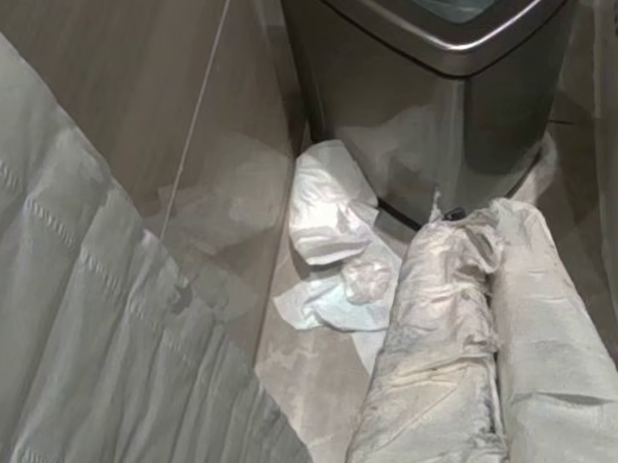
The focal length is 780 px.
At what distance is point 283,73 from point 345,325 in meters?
0.252

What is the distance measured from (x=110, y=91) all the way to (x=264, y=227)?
1.099ft

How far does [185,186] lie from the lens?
0.555m

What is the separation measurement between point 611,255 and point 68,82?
0.566 metres

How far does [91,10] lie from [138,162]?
0.322 ft

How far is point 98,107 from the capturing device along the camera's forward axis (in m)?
0.430

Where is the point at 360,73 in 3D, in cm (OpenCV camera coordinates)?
(4.3, -12.7, 63.7)

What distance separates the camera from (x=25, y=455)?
203 mm

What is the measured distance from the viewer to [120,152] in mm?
458

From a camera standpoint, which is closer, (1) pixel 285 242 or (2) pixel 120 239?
(2) pixel 120 239

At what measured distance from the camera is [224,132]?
2.045 ft

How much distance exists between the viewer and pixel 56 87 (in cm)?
38.9

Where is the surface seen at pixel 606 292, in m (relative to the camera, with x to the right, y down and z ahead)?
(0.300, 0.060, 0.758)

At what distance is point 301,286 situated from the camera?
2.576ft

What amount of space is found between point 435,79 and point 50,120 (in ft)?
1.331

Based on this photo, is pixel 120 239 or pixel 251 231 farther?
pixel 251 231

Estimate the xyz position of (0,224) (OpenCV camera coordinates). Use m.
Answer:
(-0.067, -0.001, 0.182)

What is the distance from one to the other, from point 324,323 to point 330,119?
19.6 cm

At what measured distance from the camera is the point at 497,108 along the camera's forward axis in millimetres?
619

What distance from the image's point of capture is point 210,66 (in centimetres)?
58.2
